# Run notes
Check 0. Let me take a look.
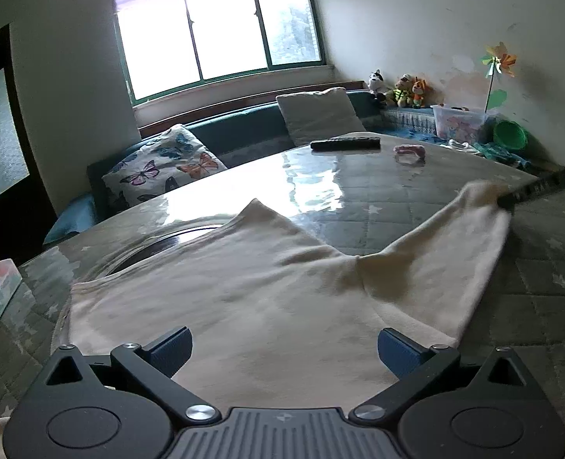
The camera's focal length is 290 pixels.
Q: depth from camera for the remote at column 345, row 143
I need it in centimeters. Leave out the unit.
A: 64.2
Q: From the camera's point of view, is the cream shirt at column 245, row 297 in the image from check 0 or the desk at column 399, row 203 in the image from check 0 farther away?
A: desk
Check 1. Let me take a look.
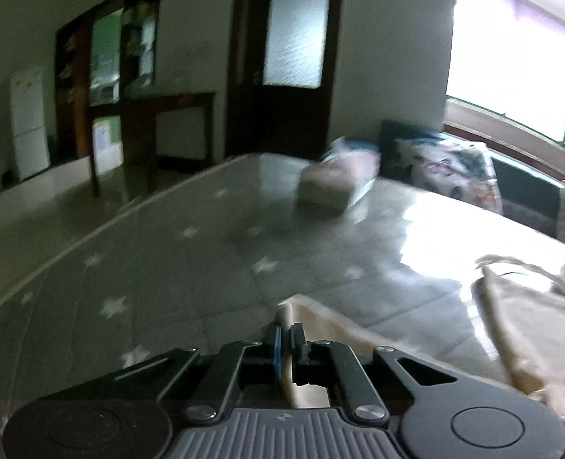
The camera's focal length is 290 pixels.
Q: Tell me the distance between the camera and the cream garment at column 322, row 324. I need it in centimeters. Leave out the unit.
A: 20.1
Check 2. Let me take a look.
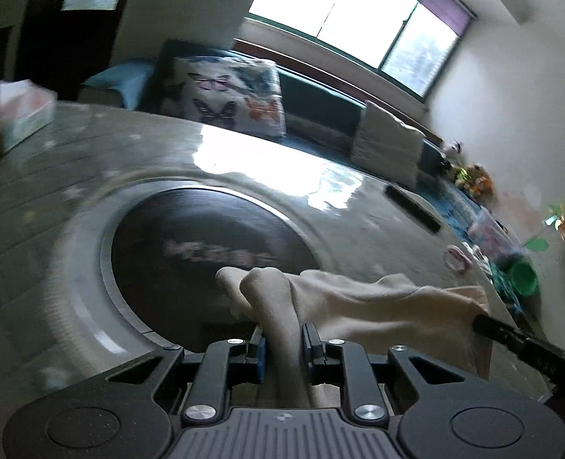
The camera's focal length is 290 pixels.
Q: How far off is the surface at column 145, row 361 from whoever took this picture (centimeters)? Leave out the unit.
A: 8.2
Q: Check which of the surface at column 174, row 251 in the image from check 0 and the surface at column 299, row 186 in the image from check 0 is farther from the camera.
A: surface at column 299, row 186 in the image from check 0
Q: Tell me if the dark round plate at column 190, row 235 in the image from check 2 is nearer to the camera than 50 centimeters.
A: yes
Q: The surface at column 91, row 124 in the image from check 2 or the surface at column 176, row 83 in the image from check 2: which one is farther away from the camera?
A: surface at column 176, row 83 in the image from check 2
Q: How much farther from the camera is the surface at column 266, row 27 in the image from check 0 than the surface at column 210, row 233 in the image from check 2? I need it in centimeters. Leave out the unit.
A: 217.5
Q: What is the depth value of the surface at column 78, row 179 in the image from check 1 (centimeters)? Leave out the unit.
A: 258.9
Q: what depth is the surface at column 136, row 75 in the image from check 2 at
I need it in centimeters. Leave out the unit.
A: 112.6
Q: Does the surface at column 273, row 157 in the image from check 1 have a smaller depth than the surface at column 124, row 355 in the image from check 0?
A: no
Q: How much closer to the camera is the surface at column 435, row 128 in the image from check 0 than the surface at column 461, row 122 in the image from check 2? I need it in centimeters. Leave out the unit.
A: 42.5
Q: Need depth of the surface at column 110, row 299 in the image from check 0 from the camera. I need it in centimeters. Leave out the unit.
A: 28.5
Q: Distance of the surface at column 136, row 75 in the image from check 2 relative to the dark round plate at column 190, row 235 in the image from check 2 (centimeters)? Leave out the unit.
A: 127.8
